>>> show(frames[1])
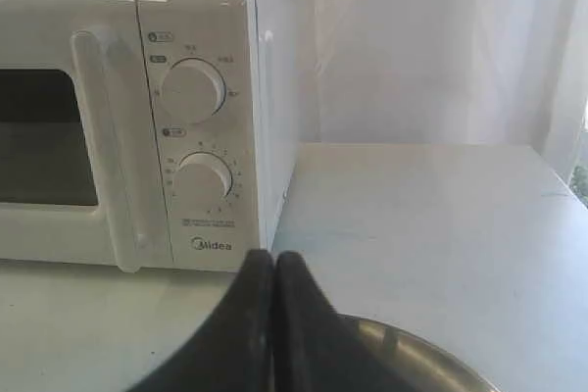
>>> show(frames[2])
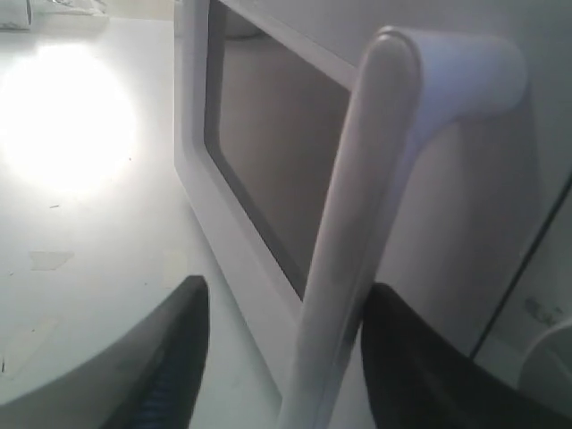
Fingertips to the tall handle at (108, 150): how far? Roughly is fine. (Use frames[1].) 28 centimeters
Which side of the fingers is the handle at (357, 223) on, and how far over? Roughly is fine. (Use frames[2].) 2 centimeters right
